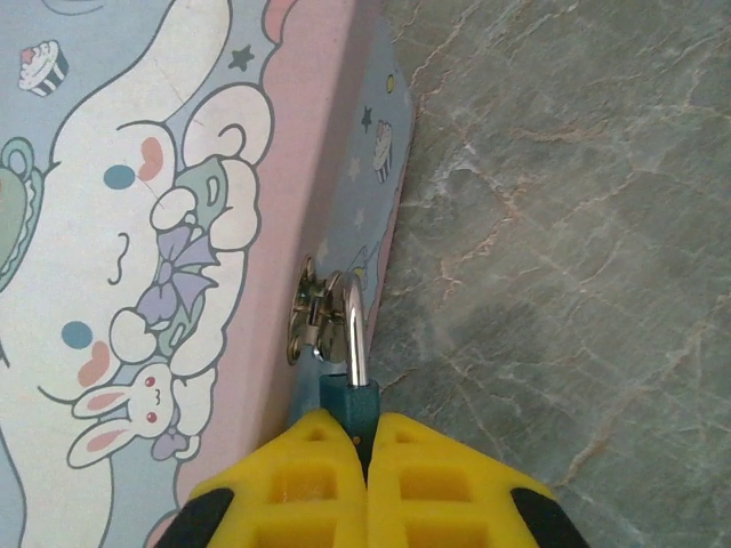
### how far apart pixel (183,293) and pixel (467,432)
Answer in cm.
10.0 cm

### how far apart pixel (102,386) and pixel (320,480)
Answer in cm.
4.8 cm

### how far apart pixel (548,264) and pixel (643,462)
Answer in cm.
6.4 cm

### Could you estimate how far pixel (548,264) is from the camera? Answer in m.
0.144 m

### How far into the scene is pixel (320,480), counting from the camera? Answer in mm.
72 mm

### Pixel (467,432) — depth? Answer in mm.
142 mm

